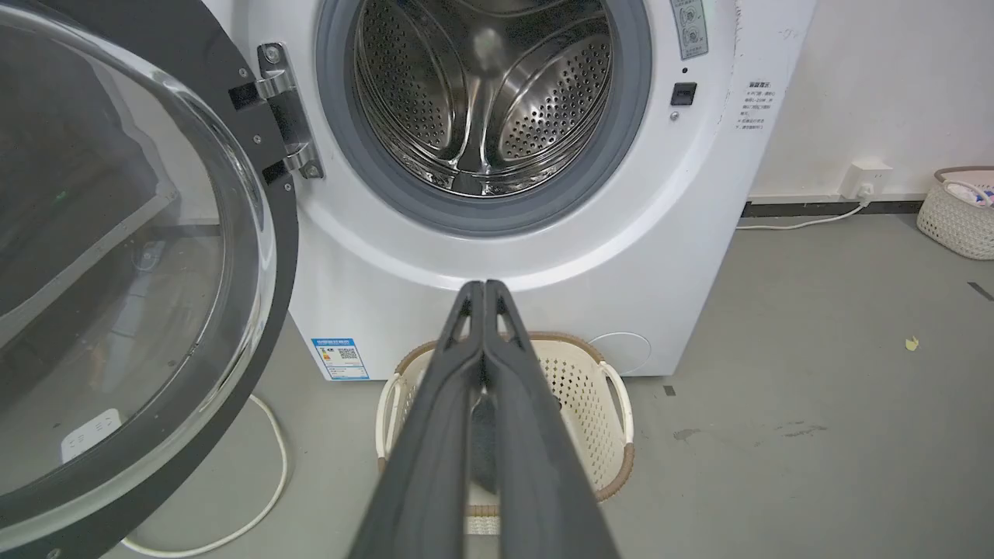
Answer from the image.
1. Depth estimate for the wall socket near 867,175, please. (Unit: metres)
0.918 metres.
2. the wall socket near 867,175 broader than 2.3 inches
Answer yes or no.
Yes.
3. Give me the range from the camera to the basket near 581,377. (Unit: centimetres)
55.7 centimetres.
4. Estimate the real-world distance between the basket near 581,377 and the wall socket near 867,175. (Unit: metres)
0.990 metres.
